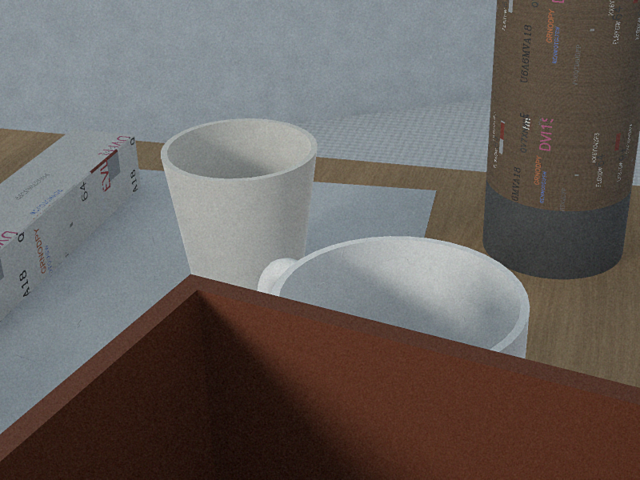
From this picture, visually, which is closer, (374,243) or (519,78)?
(374,243)

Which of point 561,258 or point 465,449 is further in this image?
point 561,258

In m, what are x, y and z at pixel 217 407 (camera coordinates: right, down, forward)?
(-0.032, 0.052, 0.314)

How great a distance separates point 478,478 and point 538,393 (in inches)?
1.44

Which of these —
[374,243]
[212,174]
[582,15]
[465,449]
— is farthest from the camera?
[212,174]

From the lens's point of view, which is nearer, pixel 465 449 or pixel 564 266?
pixel 465 449

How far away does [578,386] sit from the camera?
251 millimetres

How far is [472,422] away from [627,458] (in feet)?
0.133

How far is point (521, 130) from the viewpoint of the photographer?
1.636 feet

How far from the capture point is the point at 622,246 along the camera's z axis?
53.9 cm

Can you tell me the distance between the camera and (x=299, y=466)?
0.309 meters

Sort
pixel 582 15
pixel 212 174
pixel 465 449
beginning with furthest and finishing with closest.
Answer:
pixel 212 174 → pixel 582 15 → pixel 465 449

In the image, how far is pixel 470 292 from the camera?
384mm

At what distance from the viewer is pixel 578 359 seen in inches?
18.29

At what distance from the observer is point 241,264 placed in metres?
0.473

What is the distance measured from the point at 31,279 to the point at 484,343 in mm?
254

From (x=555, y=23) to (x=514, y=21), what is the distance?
22mm

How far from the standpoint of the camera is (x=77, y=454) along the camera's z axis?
0.846 feet

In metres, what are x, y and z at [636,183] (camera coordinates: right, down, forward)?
(0.831, -0.148, 2.652)

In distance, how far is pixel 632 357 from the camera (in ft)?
1.526

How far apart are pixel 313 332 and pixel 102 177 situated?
33.3 cm

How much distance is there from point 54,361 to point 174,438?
0.623 feet

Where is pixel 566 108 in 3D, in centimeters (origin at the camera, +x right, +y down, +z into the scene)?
(11.8, -6.3, 48.2)
